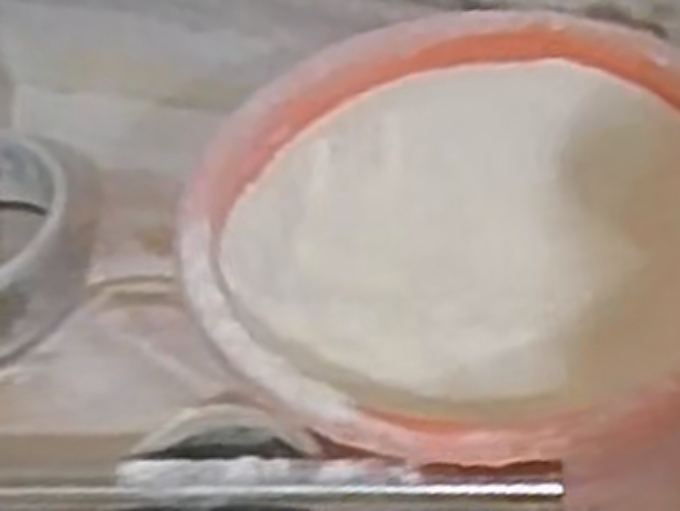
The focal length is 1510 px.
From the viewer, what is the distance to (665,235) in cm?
73.6

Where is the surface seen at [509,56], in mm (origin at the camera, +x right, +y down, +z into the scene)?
(88, -103, 772)

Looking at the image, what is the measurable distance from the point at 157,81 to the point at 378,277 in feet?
0.857

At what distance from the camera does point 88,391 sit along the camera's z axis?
0.777 metres

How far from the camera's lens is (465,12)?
775 millimetres

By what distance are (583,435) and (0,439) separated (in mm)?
309

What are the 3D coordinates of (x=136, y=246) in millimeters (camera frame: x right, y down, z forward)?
(-109, -5, 828)

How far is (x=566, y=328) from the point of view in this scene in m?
0.739

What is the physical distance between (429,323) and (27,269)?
19.9 centimetres

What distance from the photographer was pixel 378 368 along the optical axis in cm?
71.7

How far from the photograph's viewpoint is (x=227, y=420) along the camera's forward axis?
0.673 metres

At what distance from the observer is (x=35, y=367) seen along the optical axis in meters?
0.787

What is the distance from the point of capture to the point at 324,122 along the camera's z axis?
762 millimetres

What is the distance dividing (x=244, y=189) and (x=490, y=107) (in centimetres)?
13.3

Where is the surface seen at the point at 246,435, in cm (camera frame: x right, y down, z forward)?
(-4.0, 7.9, 67.3)

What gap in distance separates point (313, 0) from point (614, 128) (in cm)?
18.0

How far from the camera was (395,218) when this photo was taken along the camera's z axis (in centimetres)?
76.2
